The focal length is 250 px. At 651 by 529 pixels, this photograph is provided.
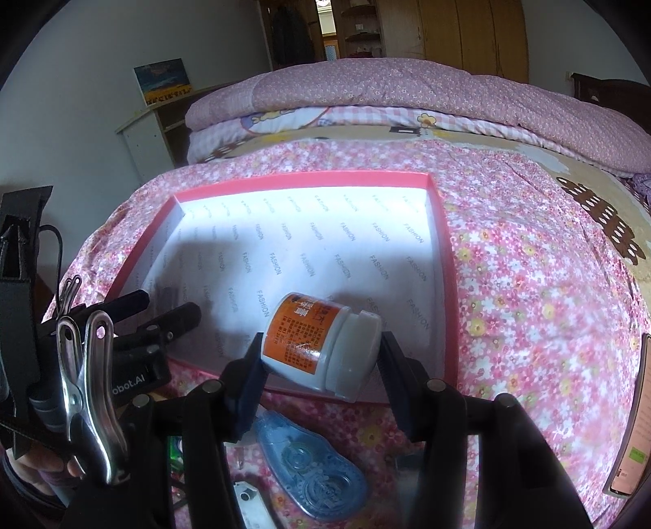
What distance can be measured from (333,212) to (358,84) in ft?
1.719

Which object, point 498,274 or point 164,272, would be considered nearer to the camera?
point 498,274

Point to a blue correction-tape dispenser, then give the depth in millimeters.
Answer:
[313, 471], 102 millimeters

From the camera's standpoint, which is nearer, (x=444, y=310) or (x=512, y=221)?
(x=444, y=310)

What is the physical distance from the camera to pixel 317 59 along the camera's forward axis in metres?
2.091

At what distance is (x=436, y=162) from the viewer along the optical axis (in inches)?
12.88

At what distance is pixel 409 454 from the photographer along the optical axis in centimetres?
10.2

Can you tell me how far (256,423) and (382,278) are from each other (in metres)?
0.125

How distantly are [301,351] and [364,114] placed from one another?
2.152 ft

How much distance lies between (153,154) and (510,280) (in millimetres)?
1588

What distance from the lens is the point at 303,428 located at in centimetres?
11.9

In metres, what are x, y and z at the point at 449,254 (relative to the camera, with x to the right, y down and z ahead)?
(0.076, -0.011, 0.139)

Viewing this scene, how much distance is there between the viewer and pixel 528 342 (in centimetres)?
12.4

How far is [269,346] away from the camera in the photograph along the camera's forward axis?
9.9 centimetres

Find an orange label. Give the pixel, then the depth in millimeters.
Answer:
[317, 342], 95 millimeters

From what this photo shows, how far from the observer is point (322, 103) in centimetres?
55.4

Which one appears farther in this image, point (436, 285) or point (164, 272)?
point (164, 272)

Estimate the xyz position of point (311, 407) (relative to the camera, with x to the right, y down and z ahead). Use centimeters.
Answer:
(-0.8, 7.8, 13.2)

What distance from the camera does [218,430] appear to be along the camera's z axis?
6.1cm
